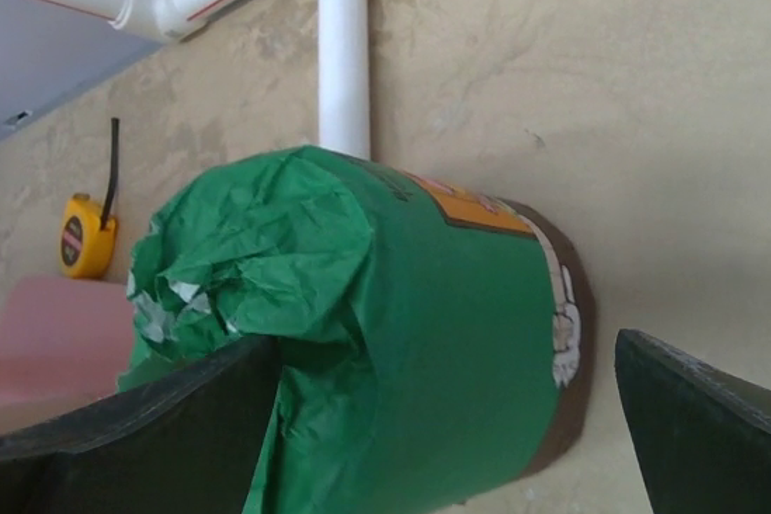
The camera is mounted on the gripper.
- Sorting the yellow tape measure located at column 87, row 223 and the green roll located at column 319, row 249 by pixel x in ascending order, which comes first, the yellow tape measure located at column 87, row 223 or the green roll located at column 319, row 249?
A: the green roll
B: the yellow tape measure
- B
- If a flashlight at the green roll located at column 319, row 249 were aimed straight at the yellow tape measure located at column 87, row 223, which way across the photo would its beam point, right or left?
A: right
B: left
- B
- Relative to the green roll located at column 319, row 249, does the yellow tape measure located at column 87, row 223 belong to the foreground or the background of the shot?
A: the background
B: the foreground
- A
